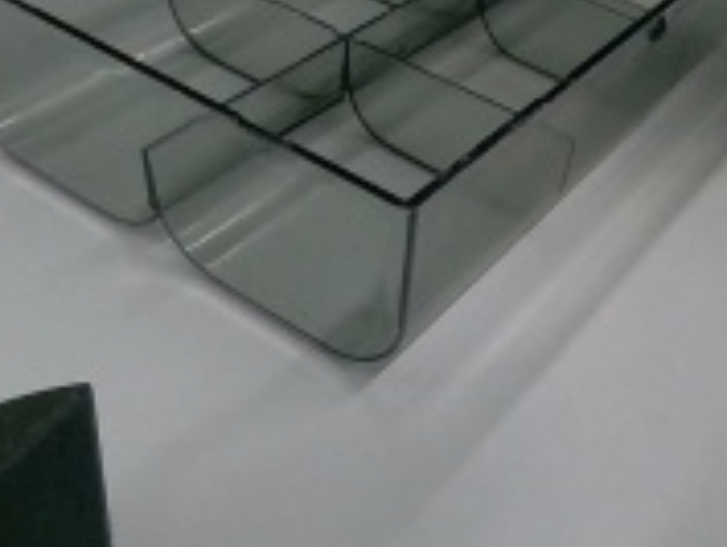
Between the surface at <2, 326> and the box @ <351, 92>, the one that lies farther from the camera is the box @ <351, 92>.
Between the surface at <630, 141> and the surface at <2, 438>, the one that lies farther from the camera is the surface at <630, 141>.
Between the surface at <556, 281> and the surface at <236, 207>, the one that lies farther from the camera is the surface at <556, 281>.
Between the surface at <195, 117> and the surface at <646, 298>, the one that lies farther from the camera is the surface at <646, 298>.
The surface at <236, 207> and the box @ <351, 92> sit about 6.1 cm from each other.
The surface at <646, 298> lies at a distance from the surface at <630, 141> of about 6.0 cm.
